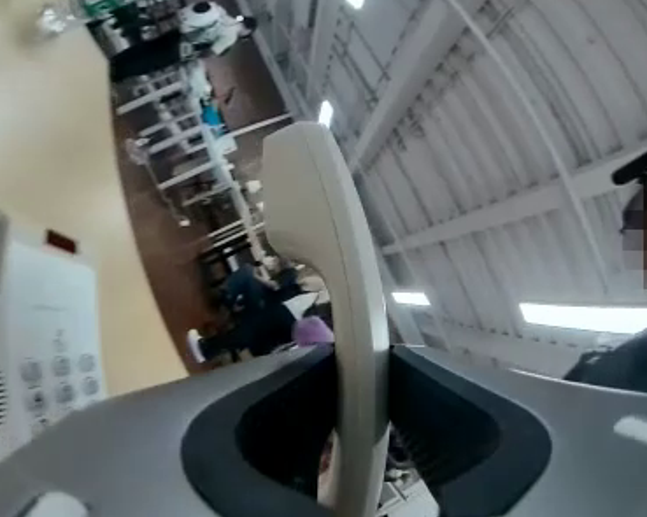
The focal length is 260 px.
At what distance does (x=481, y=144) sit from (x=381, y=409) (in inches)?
103.80

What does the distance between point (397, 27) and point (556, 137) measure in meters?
2.036

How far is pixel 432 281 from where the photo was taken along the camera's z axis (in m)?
4.031

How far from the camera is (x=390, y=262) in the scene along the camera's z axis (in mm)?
4777

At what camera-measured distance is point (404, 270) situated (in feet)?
14.681

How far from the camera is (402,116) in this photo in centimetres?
283.4

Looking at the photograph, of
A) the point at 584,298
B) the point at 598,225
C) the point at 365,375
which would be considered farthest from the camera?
the point at 584,298

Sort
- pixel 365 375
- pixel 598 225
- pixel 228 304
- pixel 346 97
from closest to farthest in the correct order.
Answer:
pixel 365 375 < pixel 598 225 < pixel 228 304 < pixel 346 97

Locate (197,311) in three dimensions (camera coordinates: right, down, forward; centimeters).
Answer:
(-124.9, 53.7, 255.1)

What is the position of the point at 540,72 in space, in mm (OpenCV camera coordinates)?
(1466, -1239, 1158)

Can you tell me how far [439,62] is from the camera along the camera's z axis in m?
1.899

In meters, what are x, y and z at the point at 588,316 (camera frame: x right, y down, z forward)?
(1.599, 0.424, 1.164)

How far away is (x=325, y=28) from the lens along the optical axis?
3.048 meters

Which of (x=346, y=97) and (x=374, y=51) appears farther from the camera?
(x=346, y=97)

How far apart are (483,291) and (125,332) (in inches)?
137.35

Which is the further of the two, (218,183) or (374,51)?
(218,183)

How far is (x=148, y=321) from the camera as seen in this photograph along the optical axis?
0.391 meters

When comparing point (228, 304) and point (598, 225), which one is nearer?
point (598, 225)

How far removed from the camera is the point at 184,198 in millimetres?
3455

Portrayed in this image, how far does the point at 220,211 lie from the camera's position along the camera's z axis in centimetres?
407.6

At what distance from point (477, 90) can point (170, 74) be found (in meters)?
3.363

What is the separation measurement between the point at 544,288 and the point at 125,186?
394.4cm

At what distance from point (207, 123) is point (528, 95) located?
3380 millimetres
